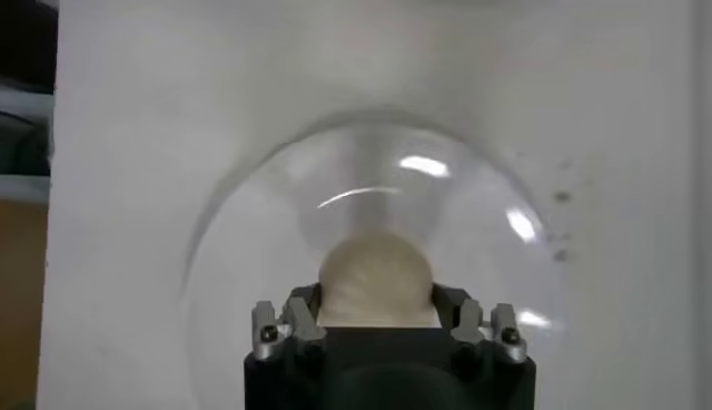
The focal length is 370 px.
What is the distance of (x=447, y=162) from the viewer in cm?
29.8

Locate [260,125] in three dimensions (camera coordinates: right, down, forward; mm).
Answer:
(-79, -67, 294)

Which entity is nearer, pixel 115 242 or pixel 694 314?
pixel 115 242

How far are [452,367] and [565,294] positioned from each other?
224mm

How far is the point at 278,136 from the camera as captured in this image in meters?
0.29

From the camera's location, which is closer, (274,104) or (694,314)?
(274,104)

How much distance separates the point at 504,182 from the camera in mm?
303

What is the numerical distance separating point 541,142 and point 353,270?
8.46 inches

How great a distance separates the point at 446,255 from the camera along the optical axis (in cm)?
30.7

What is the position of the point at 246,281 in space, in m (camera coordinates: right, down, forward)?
(-0.087, 0.055, 0.283)

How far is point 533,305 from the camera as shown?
1.031 ft

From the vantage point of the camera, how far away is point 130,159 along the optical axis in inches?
11.11

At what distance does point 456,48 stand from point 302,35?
0.13 meters

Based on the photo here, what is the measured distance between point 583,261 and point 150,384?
0.37 m

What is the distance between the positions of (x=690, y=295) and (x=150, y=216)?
0.48m

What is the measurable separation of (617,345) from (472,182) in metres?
0.20

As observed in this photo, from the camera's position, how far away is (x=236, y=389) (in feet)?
0.93

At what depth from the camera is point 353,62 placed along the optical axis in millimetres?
303

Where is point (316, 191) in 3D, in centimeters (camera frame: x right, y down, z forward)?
(-3.4, -1.4, 28.6)

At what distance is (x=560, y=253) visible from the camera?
0.32m

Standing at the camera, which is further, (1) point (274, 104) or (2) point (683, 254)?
(2) point (683, 254)
